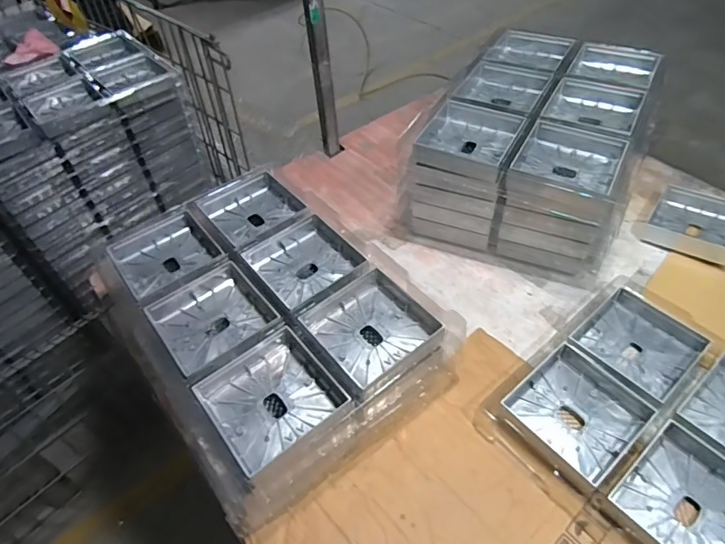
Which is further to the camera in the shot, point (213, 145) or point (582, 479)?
point (213, 145)

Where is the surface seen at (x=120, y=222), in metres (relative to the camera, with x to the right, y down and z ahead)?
(-0.612, -0.125, 1.221)

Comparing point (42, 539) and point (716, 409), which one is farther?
point (42, 539)

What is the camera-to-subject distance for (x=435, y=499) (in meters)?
0.567

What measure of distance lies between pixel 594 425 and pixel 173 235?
0.676m

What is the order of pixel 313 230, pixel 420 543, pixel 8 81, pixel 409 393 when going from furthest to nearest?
pixel 8 81, pixel 313 230, pixel 409 393, pixel 420 543

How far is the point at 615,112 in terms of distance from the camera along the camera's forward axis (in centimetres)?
82.8

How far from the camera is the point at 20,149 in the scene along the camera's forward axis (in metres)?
0.982

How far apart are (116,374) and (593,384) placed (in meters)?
1.114

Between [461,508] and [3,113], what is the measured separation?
121.7cm

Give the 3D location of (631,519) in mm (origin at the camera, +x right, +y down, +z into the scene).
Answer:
(296, 272, 535)

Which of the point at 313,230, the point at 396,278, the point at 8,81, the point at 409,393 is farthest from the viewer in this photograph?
the point at 8,81

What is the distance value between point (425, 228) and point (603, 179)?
0.289 meters

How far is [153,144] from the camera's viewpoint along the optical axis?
1.181m

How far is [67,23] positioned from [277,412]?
5.110 feet

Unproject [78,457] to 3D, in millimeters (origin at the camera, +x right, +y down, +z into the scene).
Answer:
(-698, 457, 1187)

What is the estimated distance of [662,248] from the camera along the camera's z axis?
0.845 meters

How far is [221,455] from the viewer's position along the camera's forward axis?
0.553 metres

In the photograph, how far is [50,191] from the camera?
104.5 centimetres

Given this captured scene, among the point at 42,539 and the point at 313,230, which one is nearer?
the point at 313,230

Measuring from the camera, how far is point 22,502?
45.76 inches

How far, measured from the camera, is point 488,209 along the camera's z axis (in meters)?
0.769

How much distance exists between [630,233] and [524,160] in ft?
0.940
